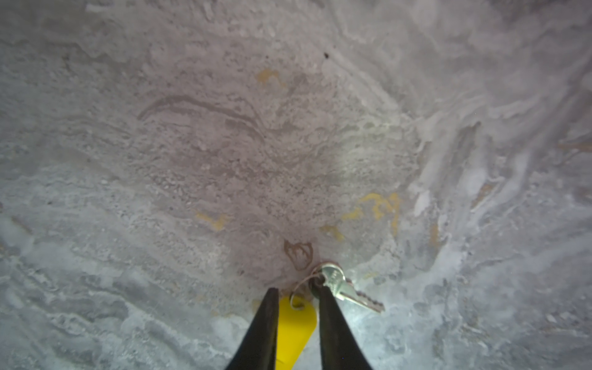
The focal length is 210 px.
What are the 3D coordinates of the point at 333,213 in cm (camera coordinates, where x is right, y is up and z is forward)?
(1.7, -1.4, 9.6)

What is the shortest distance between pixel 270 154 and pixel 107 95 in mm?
69

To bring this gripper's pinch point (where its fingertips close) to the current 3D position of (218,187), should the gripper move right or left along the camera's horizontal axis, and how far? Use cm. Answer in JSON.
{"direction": "left", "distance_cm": 3.4}

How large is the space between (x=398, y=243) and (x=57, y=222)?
0.157 m

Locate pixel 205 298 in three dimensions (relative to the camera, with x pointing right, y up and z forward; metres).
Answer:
(-0.046, -0.055, 0.103)

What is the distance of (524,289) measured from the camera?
0.106m

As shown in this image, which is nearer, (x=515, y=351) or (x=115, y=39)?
(x=115, y=39)

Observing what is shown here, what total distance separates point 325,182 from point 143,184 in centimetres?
8.0

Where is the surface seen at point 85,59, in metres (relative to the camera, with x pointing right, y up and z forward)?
(-0.082, 0.044, 0.081)

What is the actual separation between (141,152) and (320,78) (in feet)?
0.263

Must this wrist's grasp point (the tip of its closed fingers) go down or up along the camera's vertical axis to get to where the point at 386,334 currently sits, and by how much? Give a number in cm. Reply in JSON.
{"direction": "down", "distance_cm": 2.6}

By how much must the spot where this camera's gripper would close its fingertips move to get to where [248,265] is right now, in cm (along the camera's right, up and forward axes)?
(-2.2, 1.2, 0.5)

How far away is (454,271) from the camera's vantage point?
0.338ft

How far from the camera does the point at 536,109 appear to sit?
8.9 cm

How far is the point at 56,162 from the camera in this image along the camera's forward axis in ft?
0.289

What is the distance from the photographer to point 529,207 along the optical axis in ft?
0.320

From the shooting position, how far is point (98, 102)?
3.30 inches

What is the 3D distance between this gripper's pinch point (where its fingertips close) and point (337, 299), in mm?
24

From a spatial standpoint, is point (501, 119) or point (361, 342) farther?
point (361, 342)

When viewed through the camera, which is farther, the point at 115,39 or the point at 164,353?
the point at 164,353

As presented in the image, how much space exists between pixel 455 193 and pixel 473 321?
0.069 metres

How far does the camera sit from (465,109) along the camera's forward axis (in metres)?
0.088

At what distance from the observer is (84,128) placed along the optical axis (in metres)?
0.086

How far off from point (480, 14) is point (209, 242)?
0.471 feet

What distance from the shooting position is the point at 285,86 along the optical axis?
0.084m
